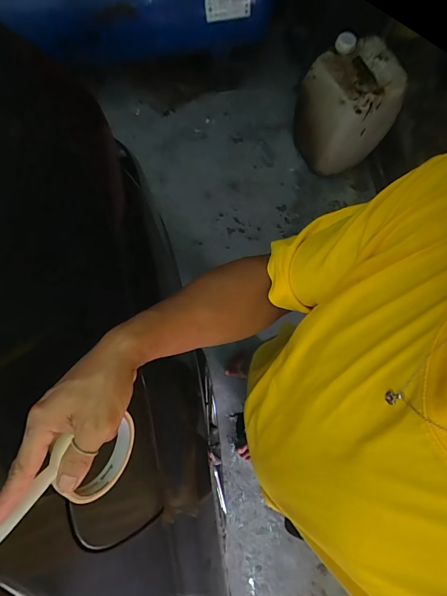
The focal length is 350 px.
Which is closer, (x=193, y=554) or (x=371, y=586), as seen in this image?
(x=371, y=586)

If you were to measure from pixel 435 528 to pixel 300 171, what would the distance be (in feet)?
5.420

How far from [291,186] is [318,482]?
1.506 metres

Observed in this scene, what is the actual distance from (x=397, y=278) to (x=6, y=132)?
776 mm

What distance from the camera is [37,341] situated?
0.722 m

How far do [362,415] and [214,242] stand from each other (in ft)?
4.385

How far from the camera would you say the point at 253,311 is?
0.403 meters

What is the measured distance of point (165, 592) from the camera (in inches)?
44.46

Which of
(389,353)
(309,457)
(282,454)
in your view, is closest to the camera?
(389,353)

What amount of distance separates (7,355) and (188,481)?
453mm

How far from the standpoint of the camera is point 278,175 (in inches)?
65.46

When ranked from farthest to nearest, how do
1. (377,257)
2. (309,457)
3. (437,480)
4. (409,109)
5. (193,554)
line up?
(409,109) → (193,554) → (309,457) → (377,257) → (437,480)

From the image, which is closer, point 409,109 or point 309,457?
point 309,457

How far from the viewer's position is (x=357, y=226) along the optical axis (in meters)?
0.318

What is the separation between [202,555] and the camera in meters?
1.229

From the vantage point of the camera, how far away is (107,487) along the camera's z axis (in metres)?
0.355

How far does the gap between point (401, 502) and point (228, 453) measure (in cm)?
118.4

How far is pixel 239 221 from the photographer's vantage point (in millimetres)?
1557

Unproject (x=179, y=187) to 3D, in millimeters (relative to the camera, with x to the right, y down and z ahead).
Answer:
(-203, -513, 1621)

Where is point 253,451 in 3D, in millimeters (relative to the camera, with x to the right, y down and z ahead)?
(40, 207, 472)

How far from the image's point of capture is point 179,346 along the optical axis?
0.377 metres

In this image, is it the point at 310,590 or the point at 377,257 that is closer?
the point at 377,257

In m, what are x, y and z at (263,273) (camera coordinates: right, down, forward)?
(0.047, -0.029, 0.405)
